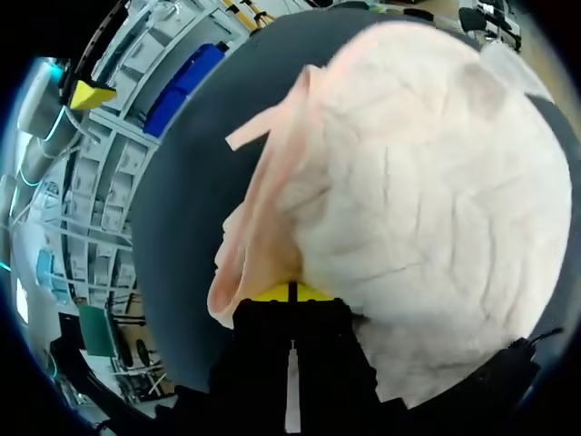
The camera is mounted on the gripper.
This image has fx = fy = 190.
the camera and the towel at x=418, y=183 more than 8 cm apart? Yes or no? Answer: yes
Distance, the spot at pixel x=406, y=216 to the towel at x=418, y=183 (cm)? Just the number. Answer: 2.3
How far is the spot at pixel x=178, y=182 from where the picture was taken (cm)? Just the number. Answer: 25.7
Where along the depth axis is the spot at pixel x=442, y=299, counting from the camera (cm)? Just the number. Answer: 7.0
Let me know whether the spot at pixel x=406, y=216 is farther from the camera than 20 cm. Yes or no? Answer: no
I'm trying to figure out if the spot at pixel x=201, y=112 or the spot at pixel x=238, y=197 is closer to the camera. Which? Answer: spot at pixel x=238, y=197
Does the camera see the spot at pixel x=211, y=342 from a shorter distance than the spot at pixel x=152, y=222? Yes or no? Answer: yes
